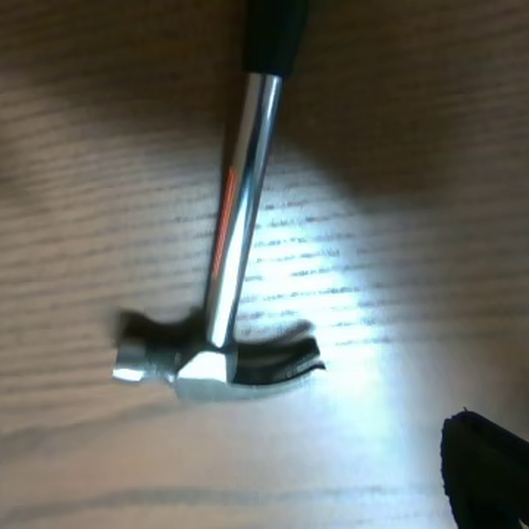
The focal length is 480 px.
- lateral move to align with the black handle at 268,43: 13 mm right
- the shiny metal shaft at 262,97 from fingertips, gripper axes: 12 mm right, 57 mm up and 58 mm forward
- TCP to the black handle at 268,43 along tool axis: 56 mm
- the hammer at 187,353 fingertip range: 60 mm
